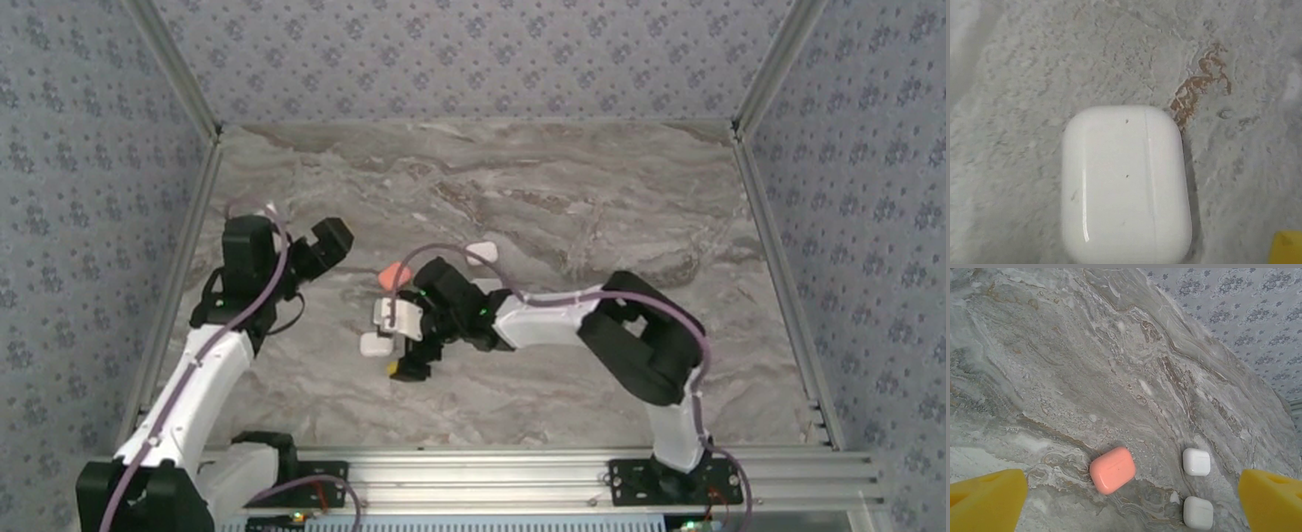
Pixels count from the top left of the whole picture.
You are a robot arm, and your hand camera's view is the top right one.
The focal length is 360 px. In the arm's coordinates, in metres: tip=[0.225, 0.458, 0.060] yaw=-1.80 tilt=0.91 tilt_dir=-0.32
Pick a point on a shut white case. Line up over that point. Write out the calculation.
Shut white case: pixel (1126, 188)
Going straight down, the gripper lands at: (1098, 259)
Error right in the picture: about 0.009 m
Error up in the picture: about 0.022 m
Picture right, in the arm's axes = (cos(yaw), sin(yaw)) = (cos(-1.80), sin(-1.80)) = (-0.227, -0.974)
Picture up, in the arm's axes = (-sin(yaw), cos(yaw)) = (0.974, -0.227)
Move = error right * picture right + error up * picture up = 0.009 * (-0.227, -0.974) + 0.022 * (0.974, -0.227) = (0.019, -0.014) m
Goal = tip + move = (0.225, 0.458) + (0.019, -0.014) = (0.244, 0.444) m
Distance to move = sqrt(0.019^2 + (-0.014)^2) = 0.024 m
Lined up to begin with (within 0.02 m)? 0.024 >= 0.02, so no
